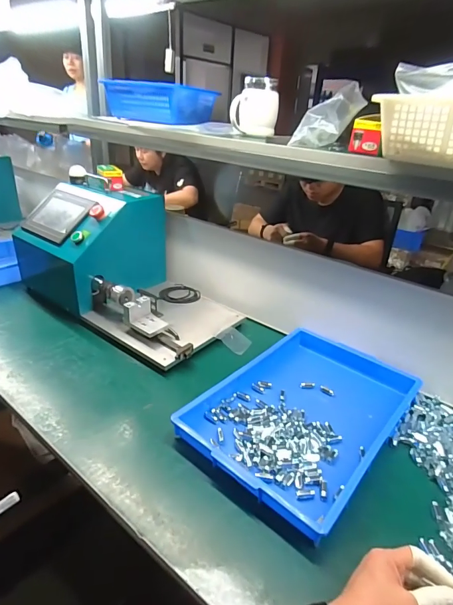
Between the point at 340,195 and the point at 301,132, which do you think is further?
the point at 340,195

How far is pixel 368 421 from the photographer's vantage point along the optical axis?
0.704m

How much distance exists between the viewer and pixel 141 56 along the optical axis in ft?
4.096

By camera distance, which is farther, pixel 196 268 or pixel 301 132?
pixel 196 268

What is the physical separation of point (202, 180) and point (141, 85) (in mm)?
1247

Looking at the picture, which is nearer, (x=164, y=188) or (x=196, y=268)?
(x=196, y=268)

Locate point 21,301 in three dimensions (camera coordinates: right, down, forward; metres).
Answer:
(-0.575, -0.003, 1.056)

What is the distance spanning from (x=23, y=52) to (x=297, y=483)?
103.56 inches

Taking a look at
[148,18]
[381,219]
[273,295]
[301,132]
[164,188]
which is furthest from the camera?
[164,188]

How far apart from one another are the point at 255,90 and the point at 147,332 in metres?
0.582

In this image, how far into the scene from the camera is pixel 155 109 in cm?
100.0

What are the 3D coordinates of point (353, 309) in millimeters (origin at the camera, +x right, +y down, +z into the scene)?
(317, 17, 938)

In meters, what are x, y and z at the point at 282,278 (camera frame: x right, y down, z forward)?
(0.152, -0.066, 1.018)

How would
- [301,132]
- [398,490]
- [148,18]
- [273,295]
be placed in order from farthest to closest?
[148,18] > [273,295] > [301,132] > [398,490]

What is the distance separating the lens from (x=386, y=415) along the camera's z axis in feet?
2.329

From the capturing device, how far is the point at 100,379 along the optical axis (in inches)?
30.86

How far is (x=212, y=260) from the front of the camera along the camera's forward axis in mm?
1080

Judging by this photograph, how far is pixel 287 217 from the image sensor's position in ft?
5.602

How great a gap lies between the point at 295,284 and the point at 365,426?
16.74 inches

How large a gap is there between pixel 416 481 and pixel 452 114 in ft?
1.783

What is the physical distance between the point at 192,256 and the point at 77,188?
37.0 cm

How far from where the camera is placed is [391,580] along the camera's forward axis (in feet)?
1.337

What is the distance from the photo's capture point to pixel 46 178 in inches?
65.86
